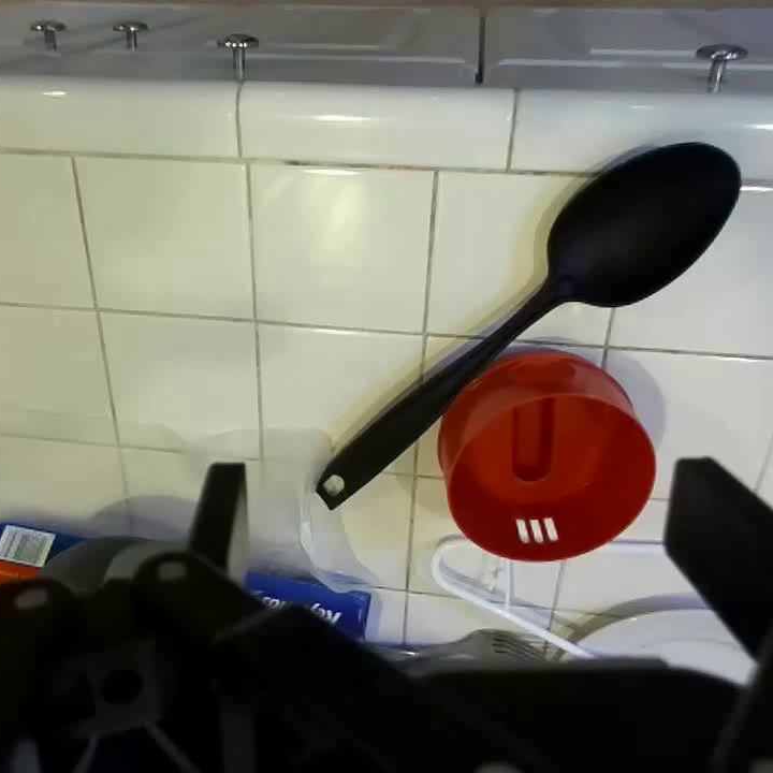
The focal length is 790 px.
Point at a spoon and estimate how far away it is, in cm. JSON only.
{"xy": [589, 258], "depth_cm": 43.9}
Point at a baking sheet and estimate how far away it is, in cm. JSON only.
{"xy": [283, 526], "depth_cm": 60.6}
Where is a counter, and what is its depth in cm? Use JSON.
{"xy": [181, 236], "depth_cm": 50.1}
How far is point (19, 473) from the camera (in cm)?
63.1
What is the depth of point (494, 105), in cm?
42.6
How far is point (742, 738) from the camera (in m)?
0.074
